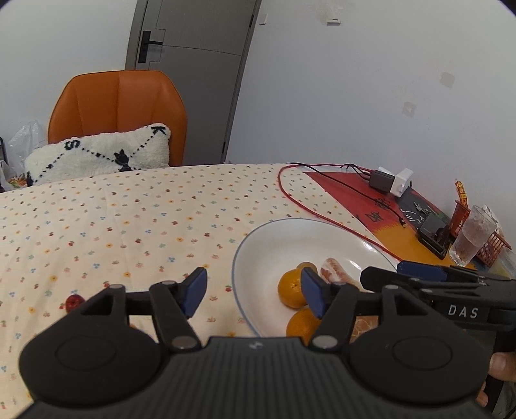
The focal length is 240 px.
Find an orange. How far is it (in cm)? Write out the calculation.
Location: (289, 285)
Edge pixels: (287, 271), (294, 308)
Size in the image = sqrt((294 - 287)^2 + (308 - 271)^2) = 38 px
Real size: about 3.8 cm
Depth = focal length * real size / size in the image = 240 * 3.8 / 38 = 24.0 cm
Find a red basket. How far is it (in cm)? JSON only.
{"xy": [455, 223], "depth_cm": 46.9}
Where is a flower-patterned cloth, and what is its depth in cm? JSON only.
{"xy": [137, 230], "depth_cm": 28.1}
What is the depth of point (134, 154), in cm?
65.3
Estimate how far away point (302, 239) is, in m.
0.303
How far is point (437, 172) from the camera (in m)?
0.653
